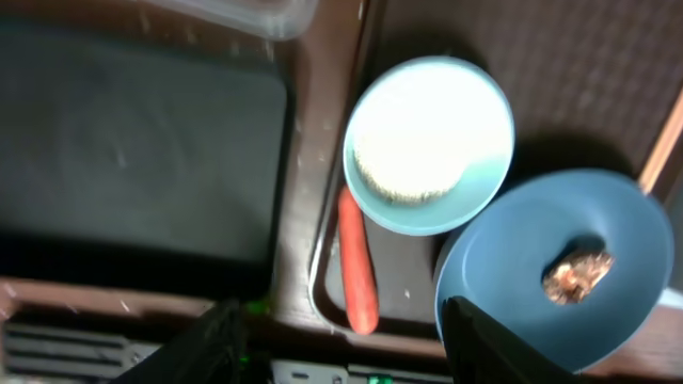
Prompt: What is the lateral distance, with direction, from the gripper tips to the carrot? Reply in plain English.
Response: Laterally, the carrot lies away from the gripper tips by 1.3 cm to the right.

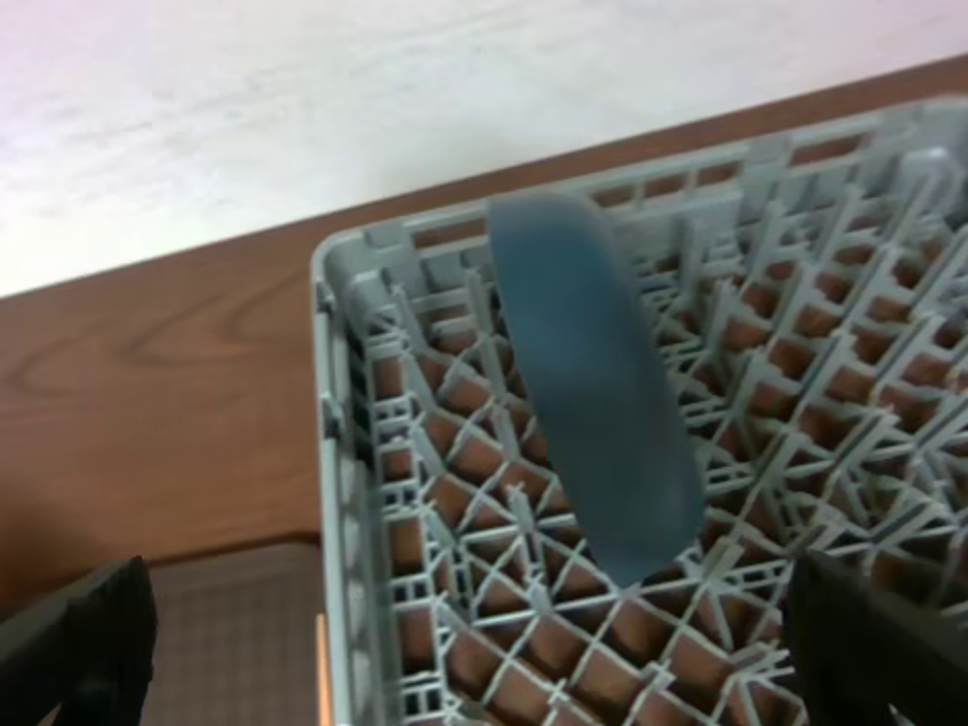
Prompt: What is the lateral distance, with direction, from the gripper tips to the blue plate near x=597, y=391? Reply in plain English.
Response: Laterally, the blue plate lies away from the gripper tips by 4.3 cm to the right.

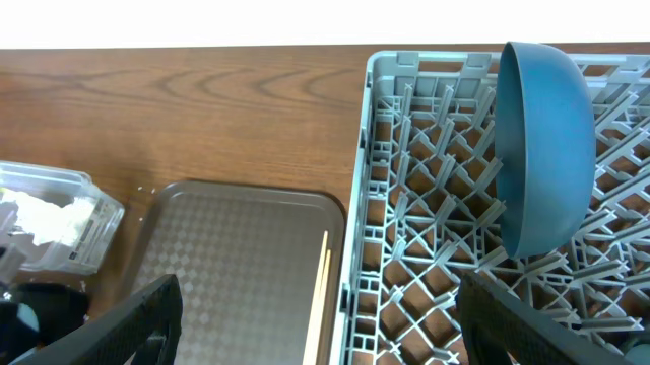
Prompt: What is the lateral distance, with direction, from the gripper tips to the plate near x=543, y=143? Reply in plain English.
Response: Laterally, the plate lies away from the gripper tips by 15.0 cm to the right.

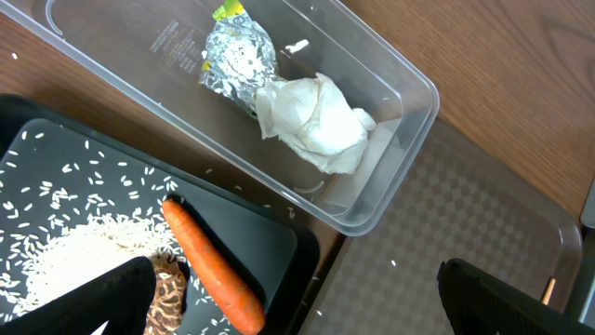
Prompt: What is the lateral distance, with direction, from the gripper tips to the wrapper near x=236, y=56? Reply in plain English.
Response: Laterally, the wrapper near x=236, y=56 lies away from the gripper tips by 5.1 cm to the left.

